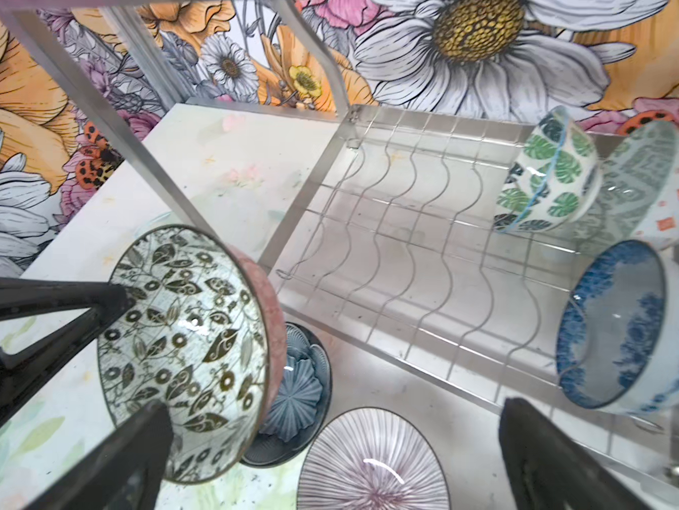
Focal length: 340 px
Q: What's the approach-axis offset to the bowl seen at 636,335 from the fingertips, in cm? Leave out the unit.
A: 13.8
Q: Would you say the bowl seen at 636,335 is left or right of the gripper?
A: right
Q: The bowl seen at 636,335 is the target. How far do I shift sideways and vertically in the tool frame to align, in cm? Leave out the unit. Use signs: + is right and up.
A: [24.1, -10.6]
